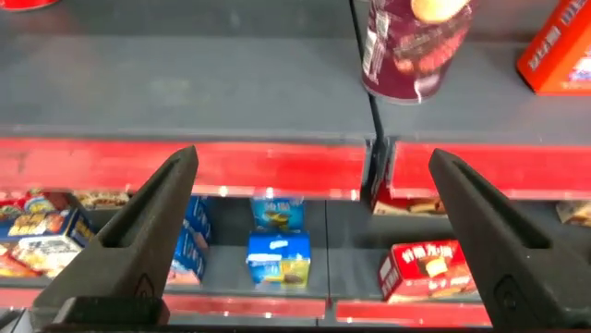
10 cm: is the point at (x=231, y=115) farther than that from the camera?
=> yes
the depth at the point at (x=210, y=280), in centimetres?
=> 56.7
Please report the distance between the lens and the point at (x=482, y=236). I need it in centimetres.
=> 8.8
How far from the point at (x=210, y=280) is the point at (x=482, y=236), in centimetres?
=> 55.7
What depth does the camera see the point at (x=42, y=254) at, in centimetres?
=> 51.0
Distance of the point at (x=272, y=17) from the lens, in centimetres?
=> 34.4
